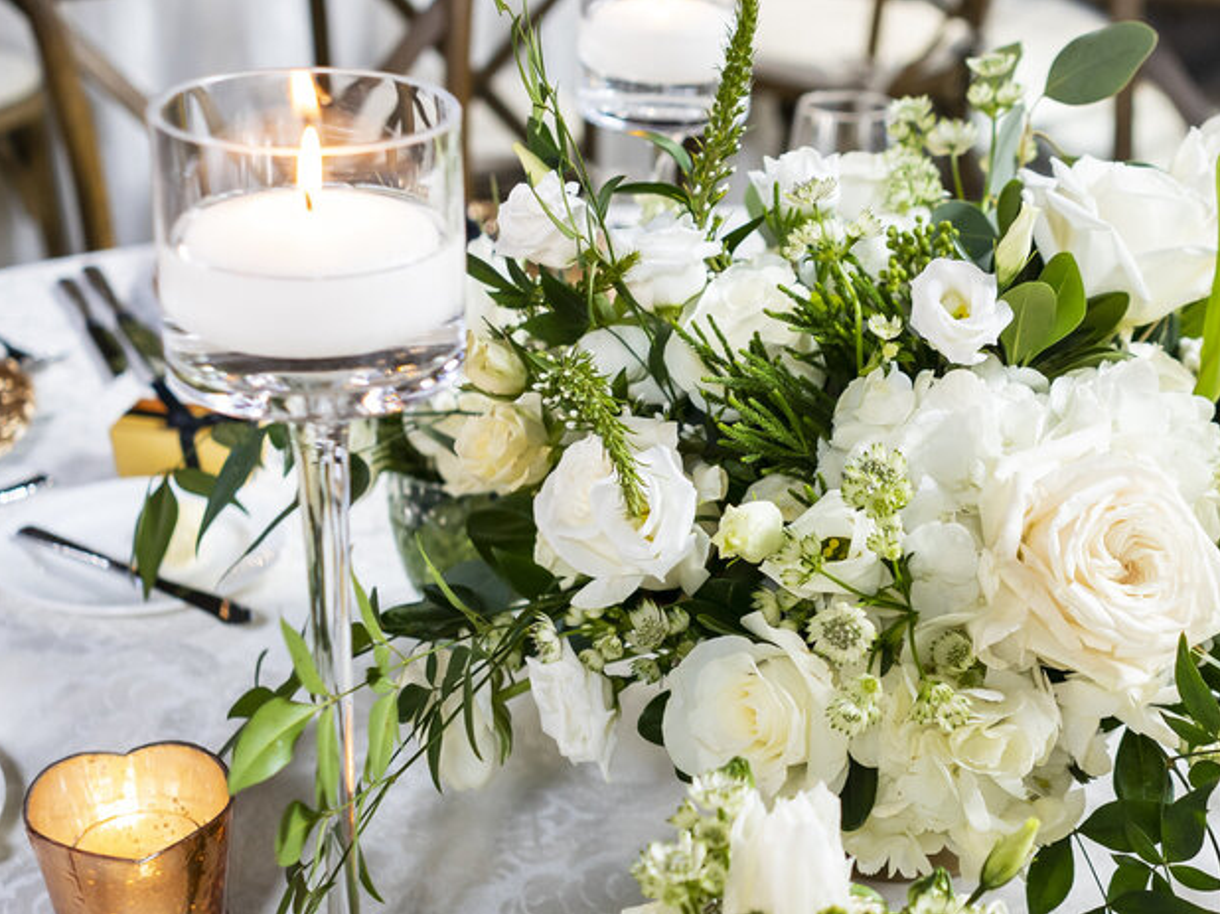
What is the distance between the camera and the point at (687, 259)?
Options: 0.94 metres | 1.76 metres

0.94 metres

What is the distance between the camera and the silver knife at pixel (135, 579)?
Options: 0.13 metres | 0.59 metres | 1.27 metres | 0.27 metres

1.27 metres

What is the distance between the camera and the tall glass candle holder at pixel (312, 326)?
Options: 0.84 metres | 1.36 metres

0.84 metres

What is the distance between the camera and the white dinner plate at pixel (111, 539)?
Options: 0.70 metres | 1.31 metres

1.31 metres

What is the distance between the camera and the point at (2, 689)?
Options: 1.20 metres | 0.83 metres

1.20 metres

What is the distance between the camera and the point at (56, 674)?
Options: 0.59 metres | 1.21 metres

1.21 metres

